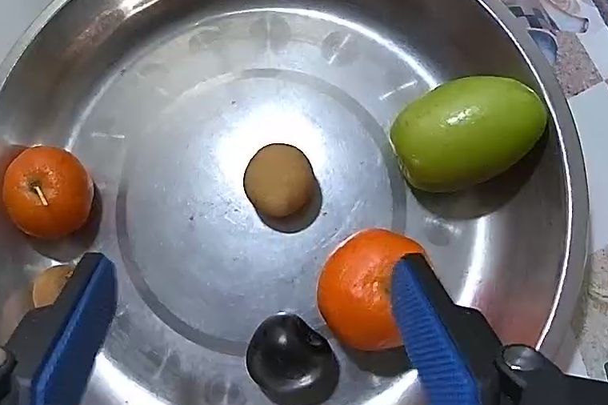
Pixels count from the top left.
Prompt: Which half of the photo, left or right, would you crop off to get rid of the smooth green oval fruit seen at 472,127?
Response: right

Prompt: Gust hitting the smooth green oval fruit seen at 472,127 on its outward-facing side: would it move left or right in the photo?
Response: left

